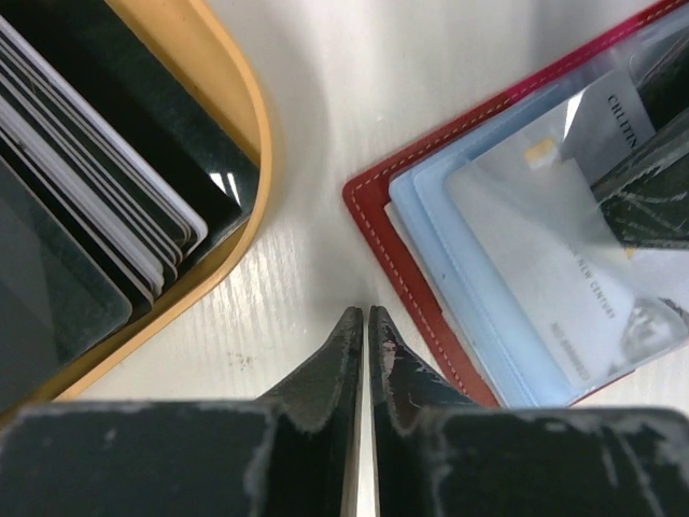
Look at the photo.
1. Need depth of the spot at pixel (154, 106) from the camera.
about 12.7 cm
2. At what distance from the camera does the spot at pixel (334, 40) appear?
about 13.5 cm
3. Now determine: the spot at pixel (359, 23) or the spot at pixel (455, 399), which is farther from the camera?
the spot at pixel (359, 23)
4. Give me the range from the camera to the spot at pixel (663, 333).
about 13.4 cm
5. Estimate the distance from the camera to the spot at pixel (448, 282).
about 14.0 cm
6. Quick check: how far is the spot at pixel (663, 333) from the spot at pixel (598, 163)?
about 5.7 cm
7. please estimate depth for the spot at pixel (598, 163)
about 12.3 cm
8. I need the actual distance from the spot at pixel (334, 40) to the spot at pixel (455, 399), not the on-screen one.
about 10.6 cm
